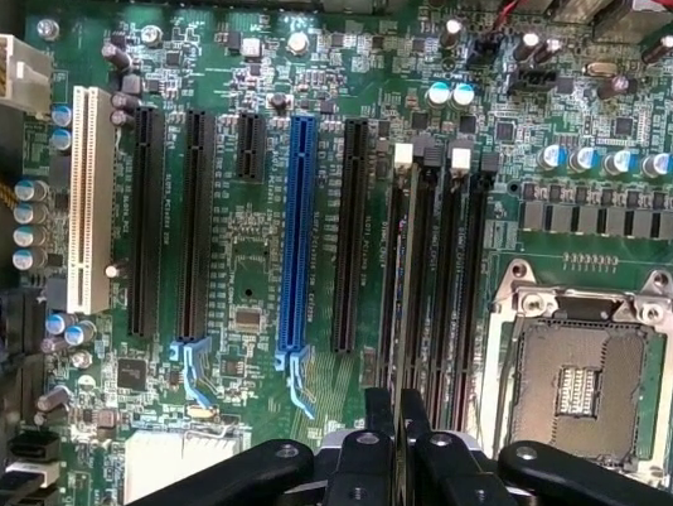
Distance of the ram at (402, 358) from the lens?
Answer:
approx. 7.5 inches
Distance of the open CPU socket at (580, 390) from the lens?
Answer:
approx. 7.6 inches
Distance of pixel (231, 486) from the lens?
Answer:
approx. 3.5 inches
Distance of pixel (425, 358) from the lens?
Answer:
approx. 7.8 inches
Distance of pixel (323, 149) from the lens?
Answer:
approx. 7.8 inches
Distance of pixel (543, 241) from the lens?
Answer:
approx. 7.6 inches
